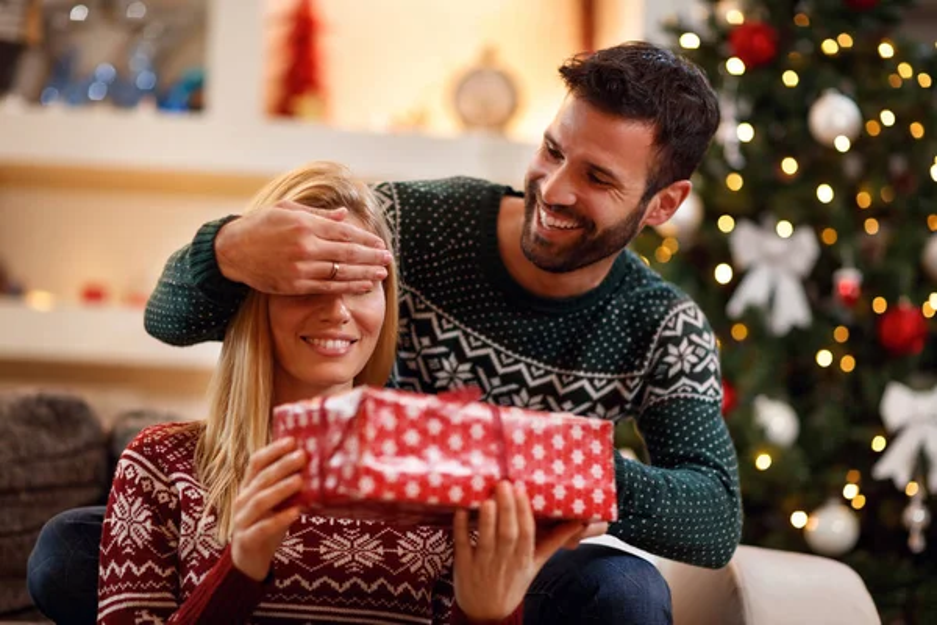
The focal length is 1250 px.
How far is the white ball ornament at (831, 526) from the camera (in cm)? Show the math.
Opposite edges: (832, 497), (832, 556)
True size ≈ 14.5 cm
Size in pixels = 556 - 497 = 59 px
Distance = focal length * true size / size in pixels = 1250 * 14.5 / 59 = 307.2 cm
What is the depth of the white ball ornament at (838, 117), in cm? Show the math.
Opposite edges: (832, 88), (832, 146)
True size ≈ 14.6 cm
Size in pixels = 146 - 88 = 58 px
Distance = focal length * true size / size in pixels = 1250 * 14.6 / 58 = 314.7 cm
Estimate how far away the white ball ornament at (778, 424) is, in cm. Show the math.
Opposite edges: (758, 395), (793, 444)
True size ≈ 14.7 cm
Size in pixels = sqrt((793 - 758)^2 + (444 - 395)^2) = 60 px
Distance = focal length * true size / size in pixels = 1250 * 14.7 / 60 = 306.2 cm
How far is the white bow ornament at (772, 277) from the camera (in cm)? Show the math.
Opposite edges: (771, 221), (771, 332)
True size ≈ 28.6 cm
Size in pixels = 332 - 221 = 111 px
Distance = focal length * true size / size in pixels = 1250 * 28.6 / 111 = 322.1 cm
